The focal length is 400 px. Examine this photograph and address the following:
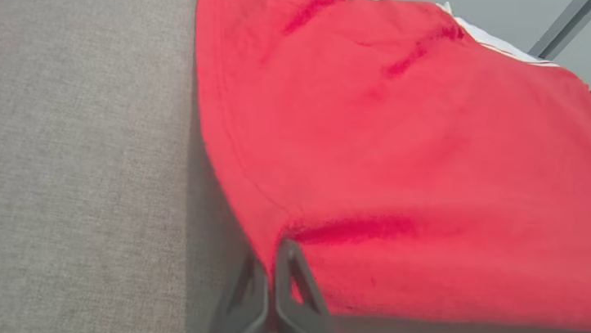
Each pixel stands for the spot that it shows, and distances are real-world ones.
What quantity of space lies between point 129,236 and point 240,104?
10.0 cm

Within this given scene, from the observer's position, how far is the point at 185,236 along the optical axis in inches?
6.97

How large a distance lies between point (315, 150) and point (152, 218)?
0.092 meters

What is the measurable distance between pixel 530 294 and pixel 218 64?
0.682 ft

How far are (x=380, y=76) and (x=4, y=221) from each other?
0.241 metres

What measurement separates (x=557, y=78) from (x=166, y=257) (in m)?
0.410

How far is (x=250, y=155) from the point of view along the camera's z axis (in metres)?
0.203

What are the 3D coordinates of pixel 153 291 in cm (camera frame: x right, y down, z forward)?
(-5.9, 5.1, 15.8)

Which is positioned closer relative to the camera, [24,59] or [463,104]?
[24,59]

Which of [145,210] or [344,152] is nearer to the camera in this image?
[145,210]

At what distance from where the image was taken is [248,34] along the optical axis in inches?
11.01

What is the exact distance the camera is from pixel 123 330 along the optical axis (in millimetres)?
146

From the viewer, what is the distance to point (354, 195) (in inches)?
7.78

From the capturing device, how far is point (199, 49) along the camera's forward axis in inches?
9.85

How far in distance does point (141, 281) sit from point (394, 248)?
0.112 meters

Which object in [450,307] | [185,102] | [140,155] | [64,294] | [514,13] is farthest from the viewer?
[514,13]

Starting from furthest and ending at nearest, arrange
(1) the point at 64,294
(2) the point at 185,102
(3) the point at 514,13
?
(3) the point at 514,13 → (2) the point at 185,102 → (1) the point at 64,294

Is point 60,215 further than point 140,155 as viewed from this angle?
No

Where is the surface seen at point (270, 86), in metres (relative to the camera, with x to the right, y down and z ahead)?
(-0.016, -0.048, 0.253)

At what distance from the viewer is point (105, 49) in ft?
0.775

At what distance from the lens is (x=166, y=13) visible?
0.279m

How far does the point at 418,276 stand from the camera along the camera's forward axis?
0.168m

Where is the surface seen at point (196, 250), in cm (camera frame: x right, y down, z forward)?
(-4.4, 3.8, 17.4)
